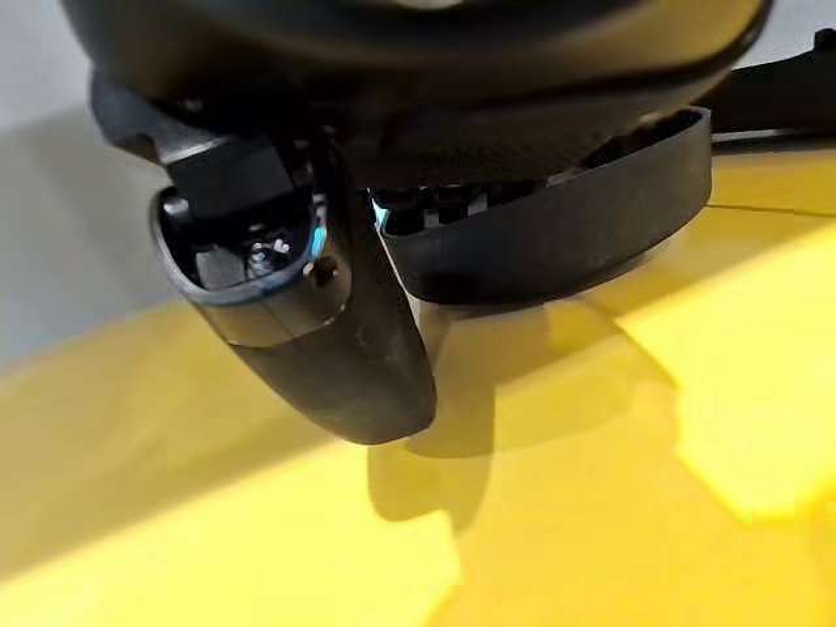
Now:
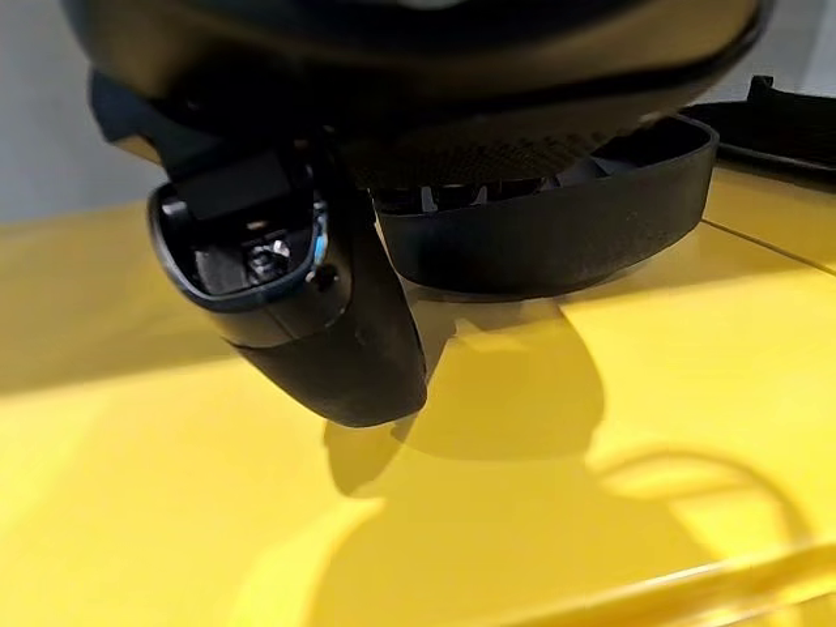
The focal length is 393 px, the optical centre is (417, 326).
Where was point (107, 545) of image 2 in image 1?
out of view
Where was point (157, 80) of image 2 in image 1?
on the gripper
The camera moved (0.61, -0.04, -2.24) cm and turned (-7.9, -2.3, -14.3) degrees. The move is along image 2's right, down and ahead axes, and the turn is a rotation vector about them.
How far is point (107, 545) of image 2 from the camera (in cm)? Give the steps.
Same point in image 1: out of view, so can't triangulate
Estimated depth ≈ 9.8 cm
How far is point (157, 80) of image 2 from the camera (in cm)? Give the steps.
Same point in image 1: it moves with the camera, so can't triangulate
Estimated depth ≈ 4.5 cm
